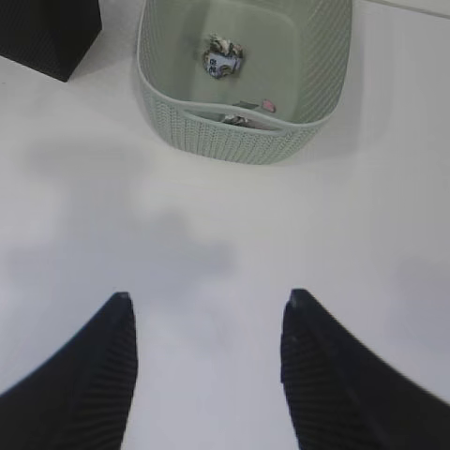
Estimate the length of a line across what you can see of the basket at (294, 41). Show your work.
True size ≈ 14.6 cm
Edges: (141, 82), (343, 82)
Apparent size = 343 − 141 = 202 px
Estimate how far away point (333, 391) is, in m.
0.081
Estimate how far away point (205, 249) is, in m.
0.368
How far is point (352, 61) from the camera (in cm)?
45.5
